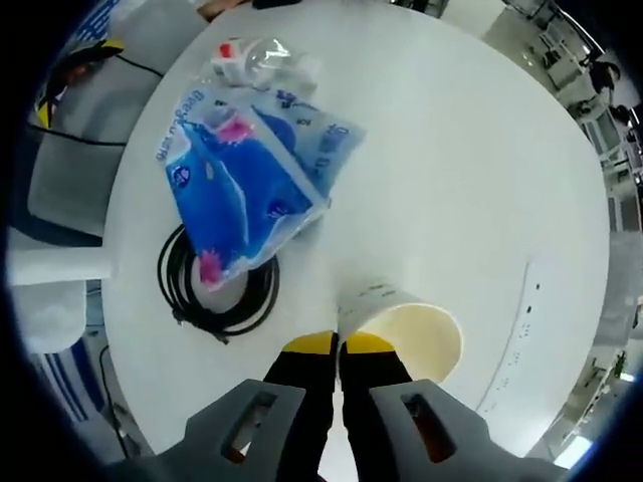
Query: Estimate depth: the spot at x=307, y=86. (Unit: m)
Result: 0.19 m
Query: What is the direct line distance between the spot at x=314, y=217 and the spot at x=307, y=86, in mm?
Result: 161 mm
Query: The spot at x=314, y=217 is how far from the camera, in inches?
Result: 5 in
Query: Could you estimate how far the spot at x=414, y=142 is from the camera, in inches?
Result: 7 in
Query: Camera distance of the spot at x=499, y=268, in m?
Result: 0.18 m
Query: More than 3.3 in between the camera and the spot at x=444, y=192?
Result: yep
